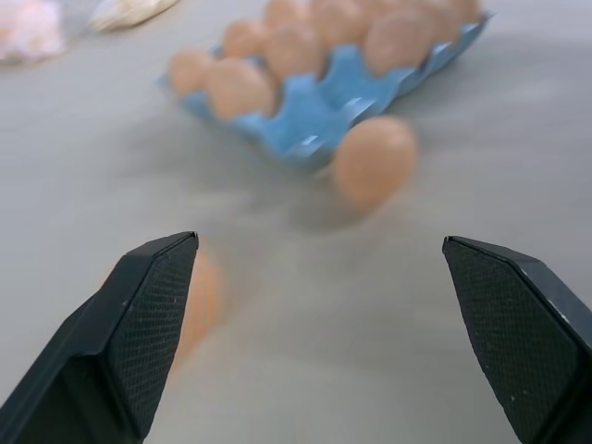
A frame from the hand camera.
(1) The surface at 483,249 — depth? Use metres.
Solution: 0.08 metres
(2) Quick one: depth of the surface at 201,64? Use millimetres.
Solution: 232 millimetres
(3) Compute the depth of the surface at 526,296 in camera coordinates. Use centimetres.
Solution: 7 centimetres
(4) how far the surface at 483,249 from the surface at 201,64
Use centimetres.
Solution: 21 centimetres
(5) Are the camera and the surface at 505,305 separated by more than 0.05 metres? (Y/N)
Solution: Y
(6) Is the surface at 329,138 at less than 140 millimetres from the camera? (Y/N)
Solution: N
